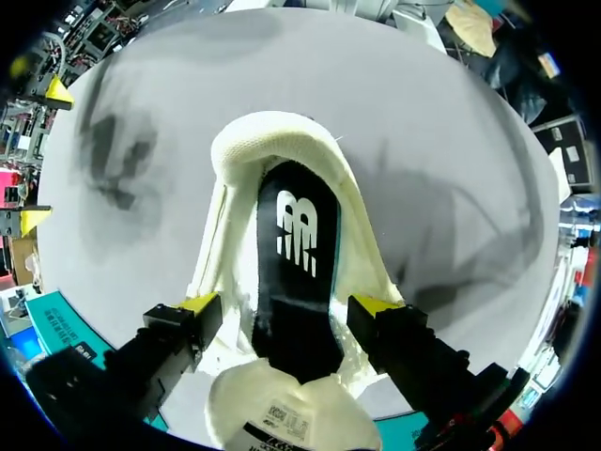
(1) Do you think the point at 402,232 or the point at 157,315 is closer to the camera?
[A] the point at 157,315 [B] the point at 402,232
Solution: A
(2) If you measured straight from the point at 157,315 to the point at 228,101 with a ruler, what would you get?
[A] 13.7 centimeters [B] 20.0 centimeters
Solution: B
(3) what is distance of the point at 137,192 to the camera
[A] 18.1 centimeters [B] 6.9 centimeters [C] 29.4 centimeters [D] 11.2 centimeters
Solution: A
